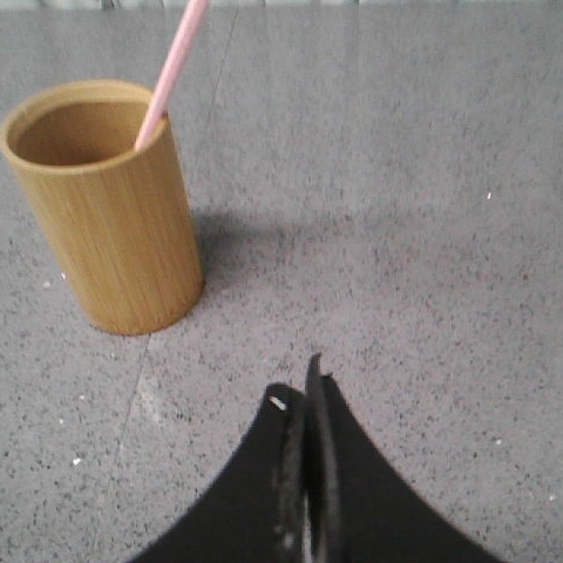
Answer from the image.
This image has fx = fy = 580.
**Which way should the gripper drift, left or right, to steer clear of the bamboo cup?**
right

**Measuring the bamboo cup's sideways offset from the gripper along the camera's left-to-right axis, is it positive or negative?**
negative

